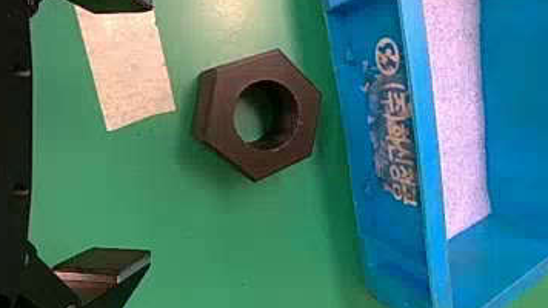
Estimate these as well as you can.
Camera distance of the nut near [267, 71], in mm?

It's 239 mm away.

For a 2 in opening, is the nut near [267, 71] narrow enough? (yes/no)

No

